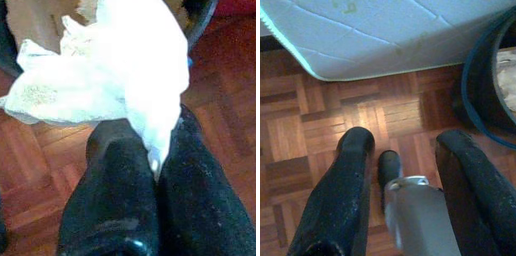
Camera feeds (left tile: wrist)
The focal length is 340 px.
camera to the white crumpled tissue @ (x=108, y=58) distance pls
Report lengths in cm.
Maybe 8.1 cm.
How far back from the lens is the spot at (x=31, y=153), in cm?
I'd estimate 65.0 cm.
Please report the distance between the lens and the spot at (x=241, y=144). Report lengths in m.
Maybe 0.640 m.
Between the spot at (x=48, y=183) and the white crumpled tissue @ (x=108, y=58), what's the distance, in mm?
It's about 601 mm.
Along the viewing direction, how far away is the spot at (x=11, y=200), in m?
Somewhere near 0.653 m.
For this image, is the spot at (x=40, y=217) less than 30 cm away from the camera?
Nope
